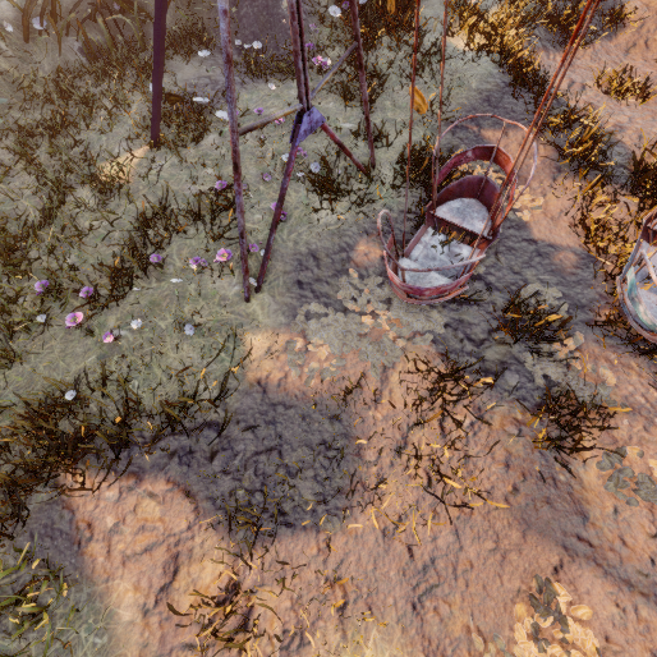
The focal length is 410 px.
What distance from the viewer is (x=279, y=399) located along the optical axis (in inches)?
182

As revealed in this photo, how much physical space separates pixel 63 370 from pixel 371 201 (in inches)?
179

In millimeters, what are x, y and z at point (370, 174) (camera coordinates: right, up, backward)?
(638, 2331, -5961)

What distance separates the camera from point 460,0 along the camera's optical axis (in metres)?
8.22

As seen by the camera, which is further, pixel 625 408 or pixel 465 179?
pixel 465 179

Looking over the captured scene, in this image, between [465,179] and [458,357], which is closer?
[458,357]

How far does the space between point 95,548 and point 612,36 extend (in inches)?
506

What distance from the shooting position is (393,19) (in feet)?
27.0

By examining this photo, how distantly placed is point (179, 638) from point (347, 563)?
4.82ft

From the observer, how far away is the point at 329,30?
8.07 m

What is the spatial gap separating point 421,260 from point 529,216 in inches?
83.1

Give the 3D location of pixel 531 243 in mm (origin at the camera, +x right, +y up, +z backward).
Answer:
(2985, 1259, -5757)

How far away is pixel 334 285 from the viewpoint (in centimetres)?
544

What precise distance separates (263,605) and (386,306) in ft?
11.0

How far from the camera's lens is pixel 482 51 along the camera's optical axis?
24.5 feet

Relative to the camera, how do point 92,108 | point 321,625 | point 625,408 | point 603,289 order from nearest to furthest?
point 321,625, point 625,408, point 603,289, point 92,108

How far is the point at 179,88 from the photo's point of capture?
778 centimetres

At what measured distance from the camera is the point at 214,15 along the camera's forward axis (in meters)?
8.61

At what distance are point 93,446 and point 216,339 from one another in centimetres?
162

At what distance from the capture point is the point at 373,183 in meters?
6.21

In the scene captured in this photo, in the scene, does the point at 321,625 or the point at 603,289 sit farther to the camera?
the point at 603,289

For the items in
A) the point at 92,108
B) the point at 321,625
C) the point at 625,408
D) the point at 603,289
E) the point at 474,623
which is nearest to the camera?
the point at 321,625

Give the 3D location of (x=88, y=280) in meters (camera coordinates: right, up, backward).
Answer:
(-2.88, 0.60, -5.10)
